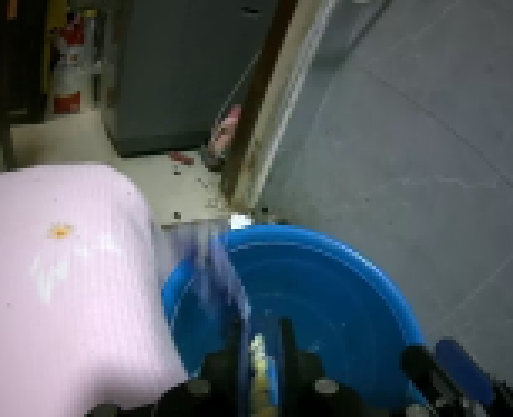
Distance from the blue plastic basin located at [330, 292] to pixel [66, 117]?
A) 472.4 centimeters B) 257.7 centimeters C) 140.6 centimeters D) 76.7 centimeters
C
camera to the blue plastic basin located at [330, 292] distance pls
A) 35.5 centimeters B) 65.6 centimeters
A
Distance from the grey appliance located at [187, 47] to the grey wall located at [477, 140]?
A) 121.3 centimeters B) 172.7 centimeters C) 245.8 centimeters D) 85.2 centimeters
D
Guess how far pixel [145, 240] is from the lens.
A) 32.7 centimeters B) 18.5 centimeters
B
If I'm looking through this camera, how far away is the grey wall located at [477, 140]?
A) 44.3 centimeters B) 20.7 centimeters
A
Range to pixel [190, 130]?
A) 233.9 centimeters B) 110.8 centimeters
B
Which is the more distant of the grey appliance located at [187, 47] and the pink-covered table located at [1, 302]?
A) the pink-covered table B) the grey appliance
B
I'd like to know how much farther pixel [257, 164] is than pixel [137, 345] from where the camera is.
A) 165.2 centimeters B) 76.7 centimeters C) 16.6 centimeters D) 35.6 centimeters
B
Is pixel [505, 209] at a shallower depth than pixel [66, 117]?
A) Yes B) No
A
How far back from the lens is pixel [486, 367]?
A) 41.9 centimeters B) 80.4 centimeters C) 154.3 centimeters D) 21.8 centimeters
A
